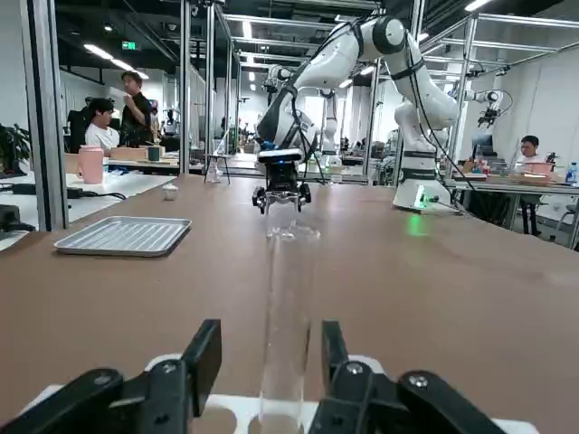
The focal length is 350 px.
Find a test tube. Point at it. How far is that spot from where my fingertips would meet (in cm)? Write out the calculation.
Where the fingertips would meet: at (272, 335), depth ≈ 15.6 cm
Test tube: at (292, 241), depth ≈ 13.0 cm
Ahead = object depth - fingertip depth = 13.0 - 15.6 = -2.6 cm
Right of the fingertips ≈ 0.9 cm
Down from the fingertips ≈ -4.3 cm
Total distance = √(ahead² + right² + down²) = √((-2.6)² + 0.9² + (-4.3)²) = 5.1 cm
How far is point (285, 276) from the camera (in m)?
0.133
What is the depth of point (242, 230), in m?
0.837
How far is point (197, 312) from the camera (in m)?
0.434
